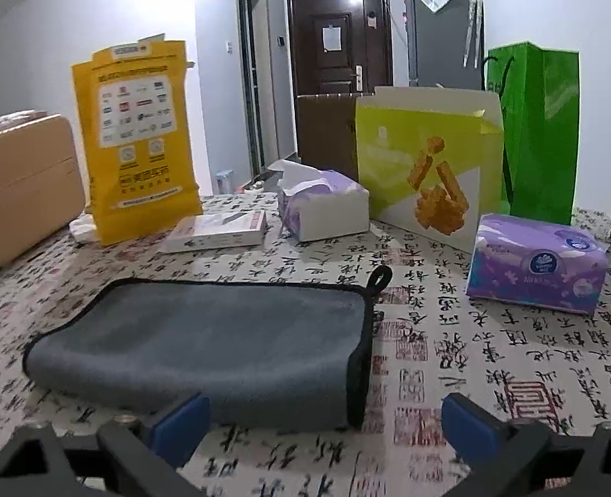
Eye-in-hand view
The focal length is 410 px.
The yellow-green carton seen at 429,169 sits 489 mm from the camera.
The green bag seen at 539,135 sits 447 mm from the camera.
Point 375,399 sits 270 mm from the camera.
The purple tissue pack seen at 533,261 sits 335 mm from the camera.
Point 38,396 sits 289 mm from the camera.
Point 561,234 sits 346 mm from the camera.
